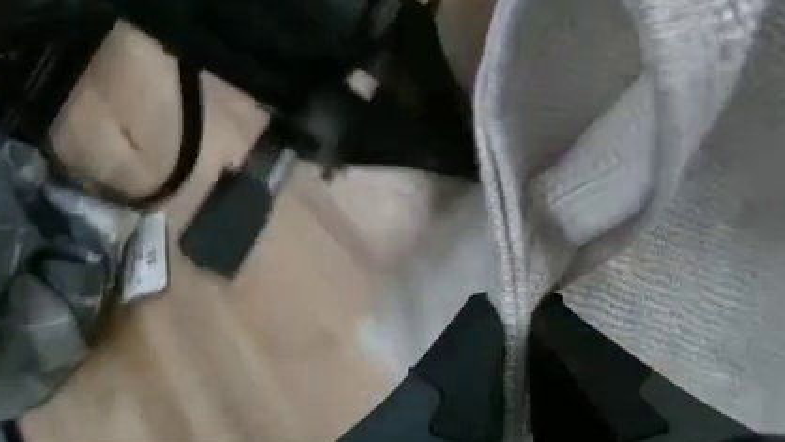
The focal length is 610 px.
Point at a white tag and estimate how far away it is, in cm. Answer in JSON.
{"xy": [147, 268], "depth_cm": 35.0}
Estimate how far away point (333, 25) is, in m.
0.153
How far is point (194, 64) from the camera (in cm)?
18.6
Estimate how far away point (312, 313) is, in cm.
28.8
